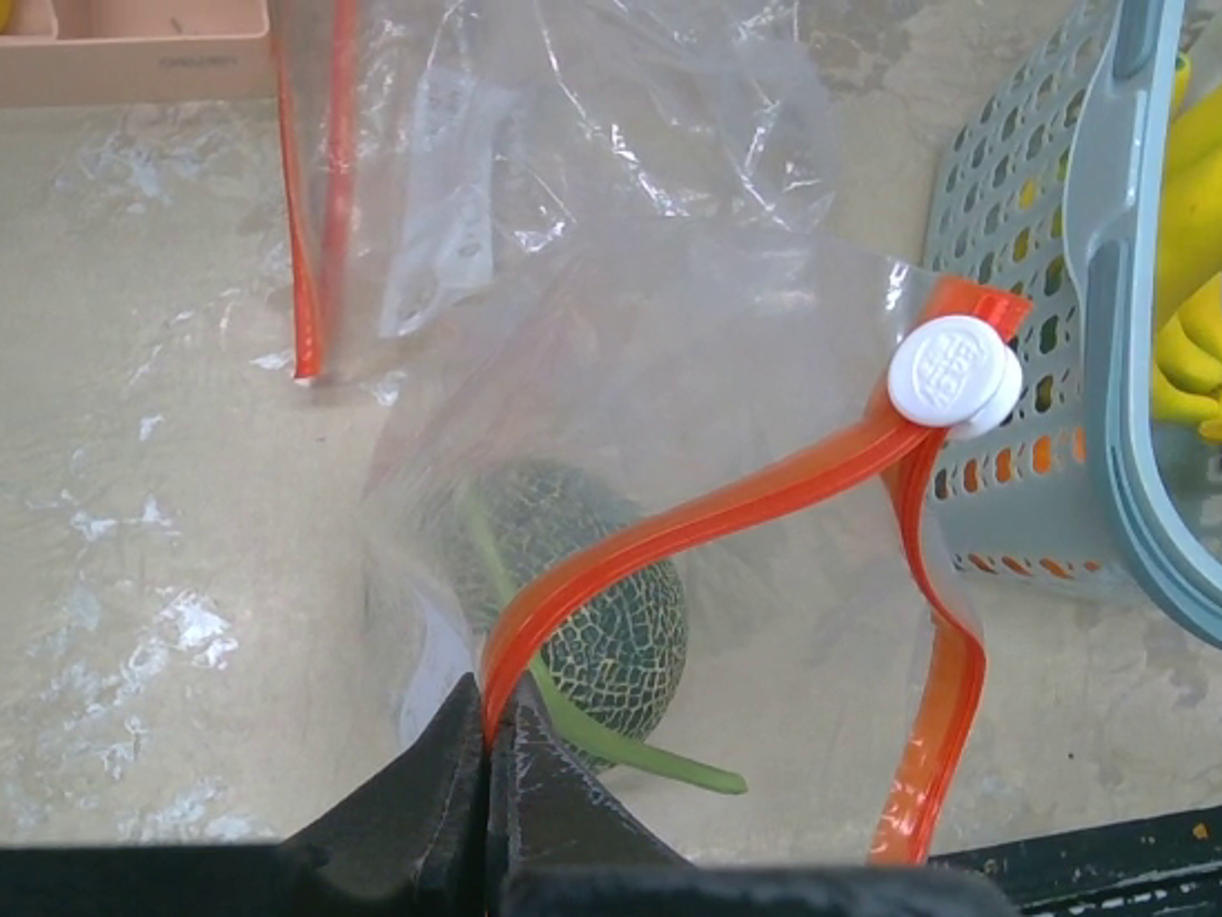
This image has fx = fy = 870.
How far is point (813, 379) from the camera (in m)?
0.422
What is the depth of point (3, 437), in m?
0.367
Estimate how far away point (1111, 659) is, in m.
0.434
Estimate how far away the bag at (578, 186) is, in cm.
42.4
